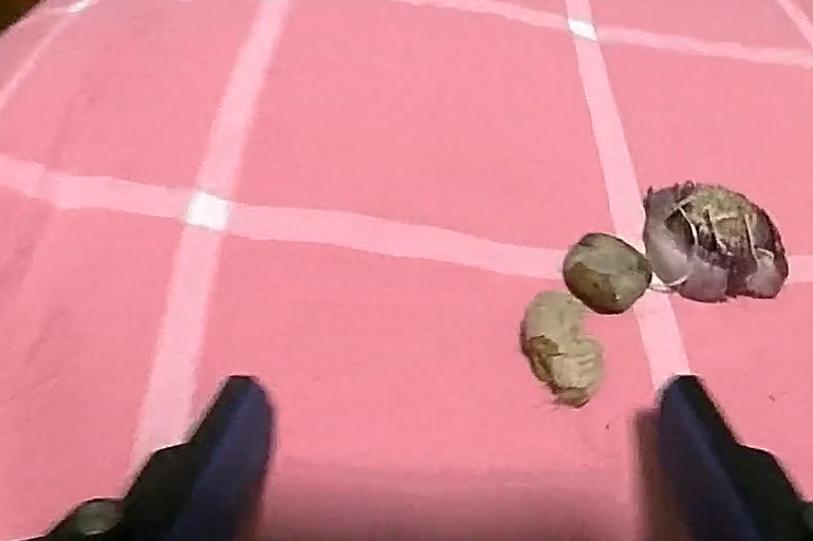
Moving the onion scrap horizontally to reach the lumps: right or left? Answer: left
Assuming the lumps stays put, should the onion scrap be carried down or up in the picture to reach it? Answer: down
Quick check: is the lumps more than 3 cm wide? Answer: no
